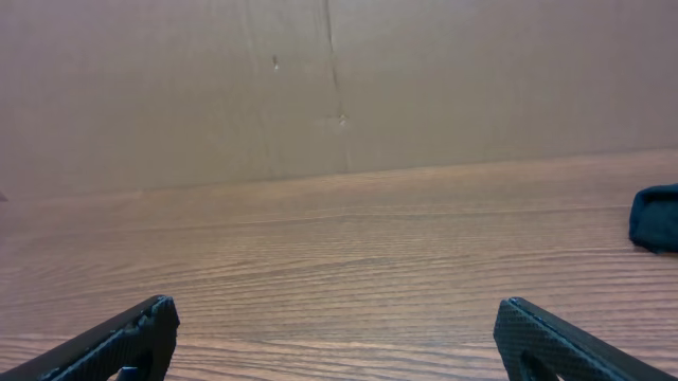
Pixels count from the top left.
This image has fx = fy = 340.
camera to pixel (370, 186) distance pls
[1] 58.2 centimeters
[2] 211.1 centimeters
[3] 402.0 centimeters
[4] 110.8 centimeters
1
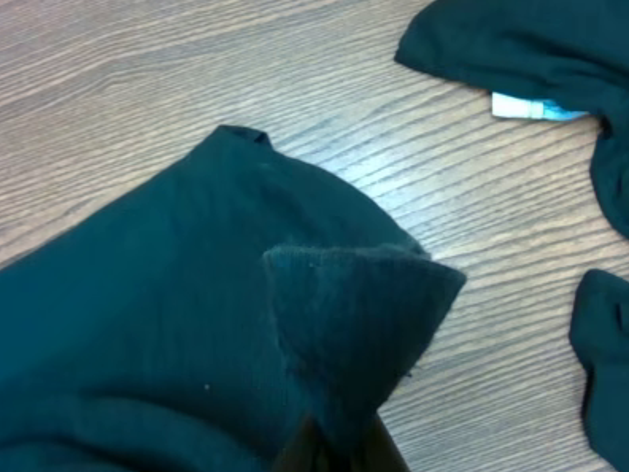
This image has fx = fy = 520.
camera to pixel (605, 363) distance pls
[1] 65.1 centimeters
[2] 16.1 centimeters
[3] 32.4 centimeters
3
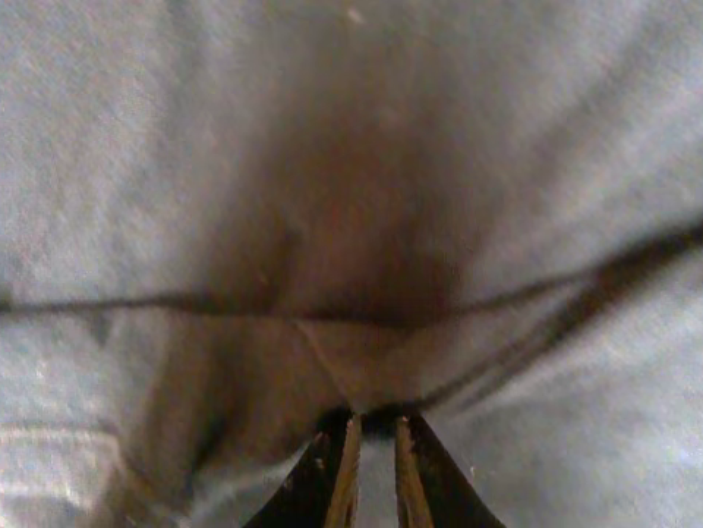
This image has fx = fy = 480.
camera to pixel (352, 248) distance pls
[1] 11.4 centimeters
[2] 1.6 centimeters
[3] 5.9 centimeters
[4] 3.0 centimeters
1
